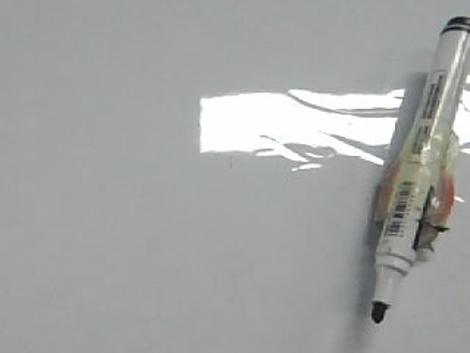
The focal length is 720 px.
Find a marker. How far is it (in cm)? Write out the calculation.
Pixel: (414, 191)
Edge pixels: (393, 161), (452, 179)
Apparent span = sqrt((452 - 393)^2 + (179 - 161)^2) = 62 px
Physical span ≈ 2.5 cm
Distance = focal length * physical span / apparent span = 720 * 2.5 / 62 = 29.0 cm
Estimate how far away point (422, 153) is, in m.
0.29
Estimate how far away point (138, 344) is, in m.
0.29
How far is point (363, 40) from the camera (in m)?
0.33
